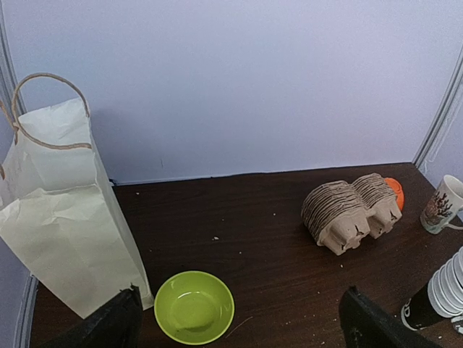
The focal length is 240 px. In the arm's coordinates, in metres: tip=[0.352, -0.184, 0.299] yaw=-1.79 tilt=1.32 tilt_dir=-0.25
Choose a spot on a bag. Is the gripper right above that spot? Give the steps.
Bag: at (63, 225)
Going straight down, the gripper lands: below the image
Gap right in the image: about -0.154 m
Gap up in the image: about 0.070 m
Image right, in the arm's axes = (cos(yaw), sin(yaw)) = (cos(-1.79), sin(-1.79)) = (-0.217, -0.976)
Image up, in the arm's axes = (-sin(yaw), cos(yaw)) = (0.976, -0.217)
Move = gap right * image right + gap up * image up = -0.154 * (-0.217, -0.976) + 0.070 * (0.976, -0.217) = (0.102, 0.135) m
New position = tip + move = (0.352, -0.184) + (0.102, 0.135) = (0.454, -0.049) m
Length of the move = sqrt(0.102^2 + 0.135^2) = 0.169 m
Lined up (within 0.02 m)? 0.169 >= 0.02, so no
